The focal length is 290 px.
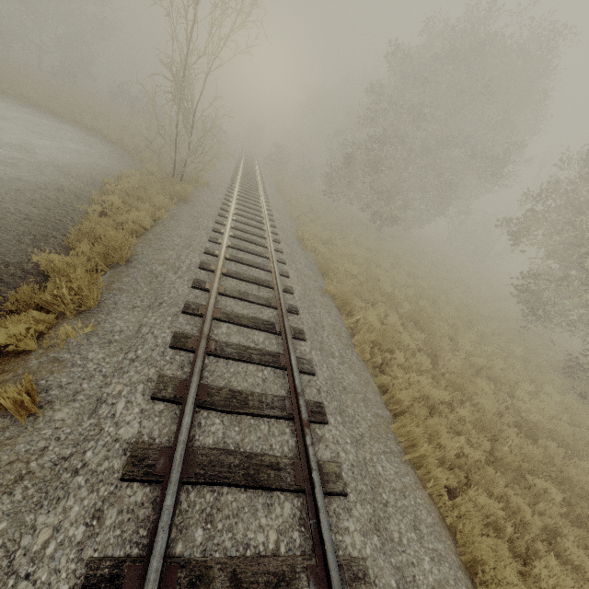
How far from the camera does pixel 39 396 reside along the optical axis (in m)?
3.40

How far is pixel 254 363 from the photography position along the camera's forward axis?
4934mm

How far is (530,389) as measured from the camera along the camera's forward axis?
912cm

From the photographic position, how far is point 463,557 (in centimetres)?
380

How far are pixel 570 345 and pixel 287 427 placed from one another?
59.9 feet

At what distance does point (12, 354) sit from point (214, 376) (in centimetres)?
288

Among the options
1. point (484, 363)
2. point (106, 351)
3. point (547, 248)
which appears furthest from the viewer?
point (547, 248)

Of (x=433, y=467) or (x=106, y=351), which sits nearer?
(x=106, y=351)

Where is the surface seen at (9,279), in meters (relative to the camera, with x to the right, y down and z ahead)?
(-5.39, -0.29, 5.57)

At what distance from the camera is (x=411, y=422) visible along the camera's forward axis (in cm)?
538

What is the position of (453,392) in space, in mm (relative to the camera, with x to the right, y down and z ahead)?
(3927, 2425, 7285)

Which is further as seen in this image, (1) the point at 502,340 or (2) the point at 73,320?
(1) the point at 502,340

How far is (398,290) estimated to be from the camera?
12.8 m

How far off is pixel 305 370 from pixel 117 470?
3.04 m

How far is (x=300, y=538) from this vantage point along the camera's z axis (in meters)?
2.99

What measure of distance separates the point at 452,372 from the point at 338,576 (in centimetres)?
721

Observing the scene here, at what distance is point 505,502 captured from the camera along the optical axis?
498 cm

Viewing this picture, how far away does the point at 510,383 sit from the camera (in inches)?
368

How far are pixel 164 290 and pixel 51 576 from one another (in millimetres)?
4483

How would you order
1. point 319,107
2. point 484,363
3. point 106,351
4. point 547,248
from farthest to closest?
point 319,107, point 547,248, point 484,363, point 106,351

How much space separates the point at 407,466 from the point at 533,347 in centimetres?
1118

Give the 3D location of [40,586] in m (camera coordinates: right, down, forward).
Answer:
(-1.84, 2.12, 2.13)
